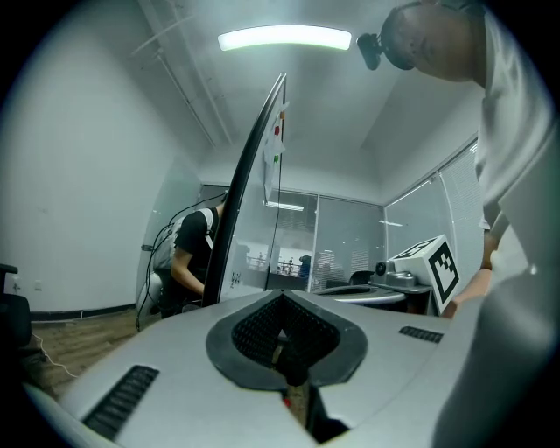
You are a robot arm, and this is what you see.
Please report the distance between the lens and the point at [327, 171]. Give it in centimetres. 228 cm
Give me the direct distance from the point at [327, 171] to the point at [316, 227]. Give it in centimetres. 111 cm
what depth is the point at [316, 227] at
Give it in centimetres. 205 cm
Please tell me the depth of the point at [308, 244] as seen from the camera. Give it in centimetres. 199 cm
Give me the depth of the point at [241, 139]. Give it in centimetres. 256 cm
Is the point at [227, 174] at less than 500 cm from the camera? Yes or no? Yes
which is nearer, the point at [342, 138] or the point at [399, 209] The point at [399, 209]
